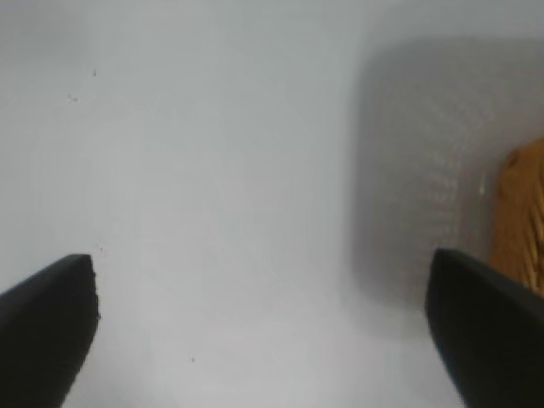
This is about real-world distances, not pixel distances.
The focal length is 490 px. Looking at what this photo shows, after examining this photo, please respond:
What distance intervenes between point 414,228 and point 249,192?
0.110 m

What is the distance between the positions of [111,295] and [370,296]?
16.9 cm

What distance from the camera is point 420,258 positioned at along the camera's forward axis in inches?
12.81

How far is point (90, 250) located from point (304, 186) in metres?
0.139

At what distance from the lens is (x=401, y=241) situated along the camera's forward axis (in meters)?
0.321

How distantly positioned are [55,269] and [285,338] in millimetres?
245

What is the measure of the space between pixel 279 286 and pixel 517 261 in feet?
0.463

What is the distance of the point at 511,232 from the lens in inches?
11.10

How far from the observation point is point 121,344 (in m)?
0.324

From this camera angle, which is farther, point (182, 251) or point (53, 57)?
point (182, 251)

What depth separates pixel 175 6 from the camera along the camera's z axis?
266 millimetres

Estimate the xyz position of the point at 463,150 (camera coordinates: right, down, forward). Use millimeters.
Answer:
(120, -34, 306)

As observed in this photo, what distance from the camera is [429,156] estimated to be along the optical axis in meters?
0.305

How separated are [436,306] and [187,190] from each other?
0.660 ft

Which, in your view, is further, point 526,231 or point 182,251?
point 182,251

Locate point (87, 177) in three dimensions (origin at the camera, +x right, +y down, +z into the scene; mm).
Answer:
(-110, -16, 290)

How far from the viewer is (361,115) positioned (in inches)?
11.57

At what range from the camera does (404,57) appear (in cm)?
28.6

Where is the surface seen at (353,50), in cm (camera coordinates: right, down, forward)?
(4.7, -9.0, 28.2)

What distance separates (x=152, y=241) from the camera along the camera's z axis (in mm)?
305
